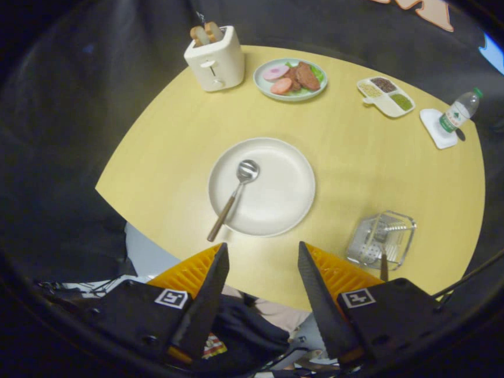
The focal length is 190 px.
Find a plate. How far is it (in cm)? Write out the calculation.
Pixel: (274, 201)
Endpoints: (208, 187), (315, 187)
Size in pixels = 315 − 208 = 107 px
Physical size ≈ 20.5 cm
Distance from the camera = focal length × physical size ÷ size in pixels = 190 × 20.5 ÷ 107 = 36.4 cm
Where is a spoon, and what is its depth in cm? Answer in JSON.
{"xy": [248, 169], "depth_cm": 36.9}
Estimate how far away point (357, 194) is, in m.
0.354
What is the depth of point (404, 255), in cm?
21.0
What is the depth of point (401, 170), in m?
0.361
